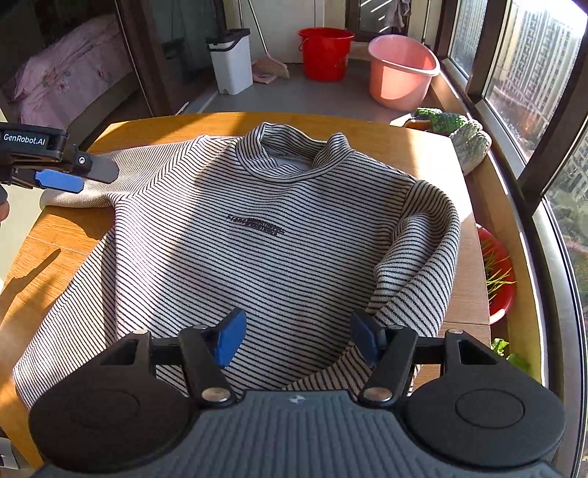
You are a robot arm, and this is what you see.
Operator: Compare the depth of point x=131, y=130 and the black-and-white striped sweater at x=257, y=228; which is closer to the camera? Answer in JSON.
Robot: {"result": "black-and-white striped sweater at x=257, y=228"}
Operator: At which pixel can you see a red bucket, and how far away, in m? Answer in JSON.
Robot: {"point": [325, 53], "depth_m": 1.290}
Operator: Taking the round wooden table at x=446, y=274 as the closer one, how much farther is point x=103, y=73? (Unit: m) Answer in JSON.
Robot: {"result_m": null}
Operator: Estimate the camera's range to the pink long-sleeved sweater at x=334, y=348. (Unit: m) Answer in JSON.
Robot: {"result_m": null}
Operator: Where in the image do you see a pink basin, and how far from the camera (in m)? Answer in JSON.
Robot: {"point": [402, 72], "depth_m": 1.059}
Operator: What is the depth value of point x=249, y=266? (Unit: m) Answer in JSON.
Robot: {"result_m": 0.186}
